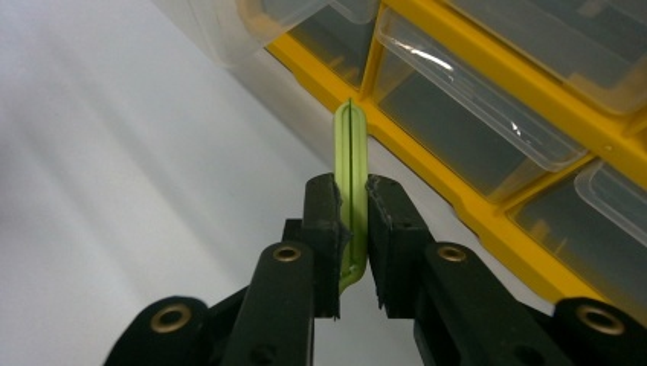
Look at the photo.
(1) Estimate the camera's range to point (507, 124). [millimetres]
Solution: 154 millimetres.
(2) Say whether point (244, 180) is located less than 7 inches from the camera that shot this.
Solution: No.
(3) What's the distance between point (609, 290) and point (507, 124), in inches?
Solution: 4.7 inches.
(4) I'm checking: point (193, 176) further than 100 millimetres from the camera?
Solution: Yes.
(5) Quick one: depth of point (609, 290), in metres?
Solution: 0.186 metres.
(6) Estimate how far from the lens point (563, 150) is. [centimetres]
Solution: 14.4 centimetres.
